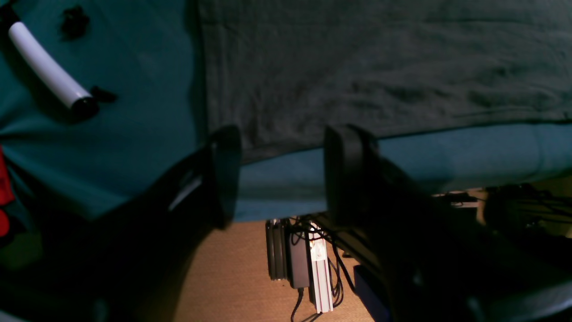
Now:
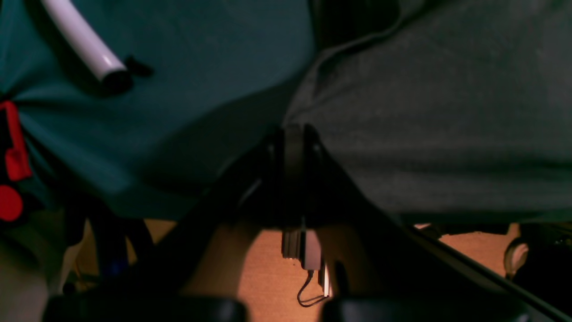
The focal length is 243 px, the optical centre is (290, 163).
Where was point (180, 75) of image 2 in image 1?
[140, 98]
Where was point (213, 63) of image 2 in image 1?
[167, 85]
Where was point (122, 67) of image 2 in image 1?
[89, 96]
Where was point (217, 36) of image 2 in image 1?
[169, 64]
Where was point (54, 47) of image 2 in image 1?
[28, 86]
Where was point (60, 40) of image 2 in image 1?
[33, 80]
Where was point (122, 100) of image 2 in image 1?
[91, 123]
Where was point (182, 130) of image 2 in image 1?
[145, 142]
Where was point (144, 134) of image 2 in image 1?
[112, 149]
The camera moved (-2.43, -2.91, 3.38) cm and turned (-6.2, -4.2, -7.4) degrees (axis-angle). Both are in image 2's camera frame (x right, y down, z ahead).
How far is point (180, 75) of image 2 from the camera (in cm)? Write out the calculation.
Same point in image 1: (140, 98)
Lens distortion: small
Without the rotation = (140, 98) rotated by (6.2, 4.2, 7.4) degrees = (169, 54)
Disparity in y = 54 − 75 = -21 px
Pixels from centre = 54 − 163 = -109 px
Depth = (focal length × move down − pixels from centre × move ahead) / disparity = (243 × (-2.91) − (-109) × 3.38) / (-21) = (-707.13 − (-368.42)) / (-21) = -338.71 / (-21) = 16.1 cm
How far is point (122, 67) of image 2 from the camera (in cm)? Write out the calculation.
Same point in image 1: (89, 96)
Lens distortion: small
Without the rotation = (89, 96) rotated by (6.2, 4.2, 7.4) degrees = (121, 47)
Disparity in y = 47 − 67 = -20 px
Pixels from centre = 47 − 163 = -116 px
Depth = (focal length × move down − pixels from centre × move ahead) / disparity = (243 × (-2.91) − (-116) × 3.38) / (-20) = (-707.13 − (-392.08)) / (-20) = -315.05 / (-20) = 15.8 cm
